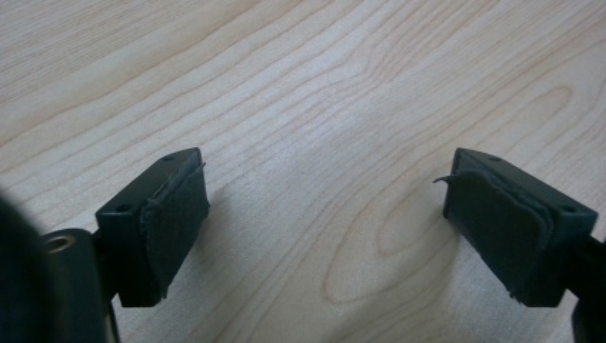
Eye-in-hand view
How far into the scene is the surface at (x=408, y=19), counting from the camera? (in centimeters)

It's roughly 14.0 cm from the lens.

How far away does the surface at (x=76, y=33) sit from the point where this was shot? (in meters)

0.135 m from the camera.

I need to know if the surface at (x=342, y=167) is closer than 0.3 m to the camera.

Yes

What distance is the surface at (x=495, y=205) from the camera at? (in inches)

Roughly 2.9 in.

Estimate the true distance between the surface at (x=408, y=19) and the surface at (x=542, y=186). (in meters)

Around 0.101 m.

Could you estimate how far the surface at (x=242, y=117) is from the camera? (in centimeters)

The camera is 11.7 cm from the surface at (x=242, y=117).

